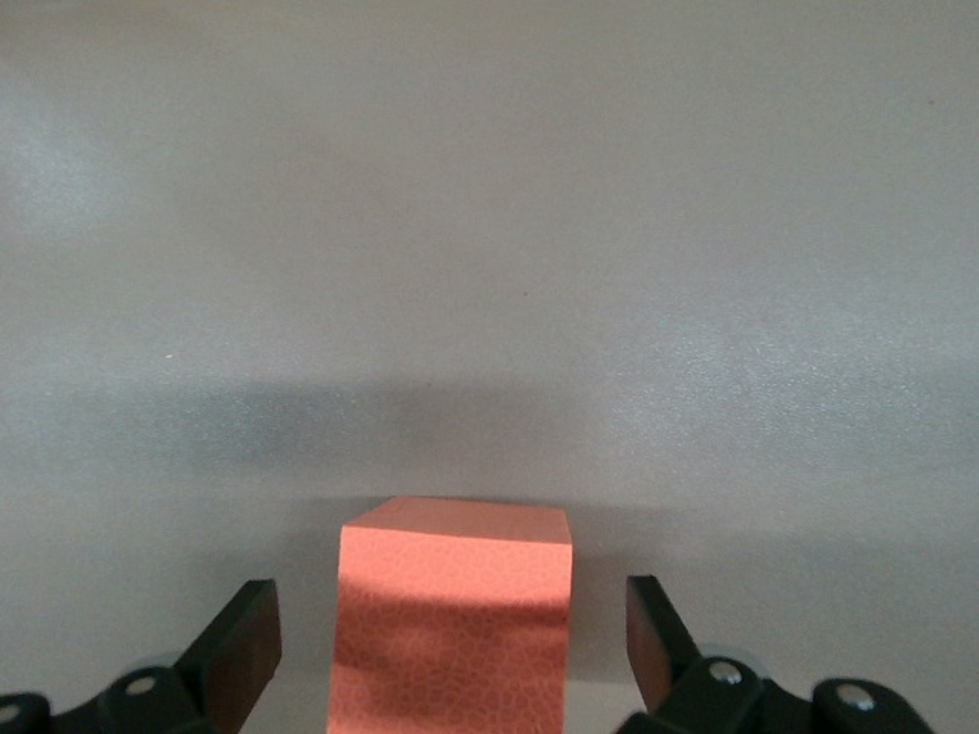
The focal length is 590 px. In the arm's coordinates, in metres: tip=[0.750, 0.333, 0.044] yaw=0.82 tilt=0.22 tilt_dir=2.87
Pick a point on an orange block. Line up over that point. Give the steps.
Orange block: at (453, 600)
Spot straight below the gripper: (454, 584)
Gap right in the picture ≈ 0.003 m
Gap up in the picture ≈ 0.001 m
Picture right, in the arm's axes = (cos(yaw), sin(yaw)) = (cos(0.82), sin(0.82)) = (0.682, 0.731)
Picture up, in the arm's axes = (-sin(yaw), cos(yaw)) = (-0.731, 0.682)
Move = gap right × picture right + gap up × picture up = 0.003 × (0.682, 0.731) + 0.001 × (-0.731, 0.682) = (0.001, 0.003) m
New position = tip + move = (0.750, 0.333) + (0.001, 0.003) = (0.751, 0.336) m
Distance to move = √(0.001² + 0.003²) = 0.003 m
Lined up already (within 0.02 m)? 0.003 < 0.02, so yes
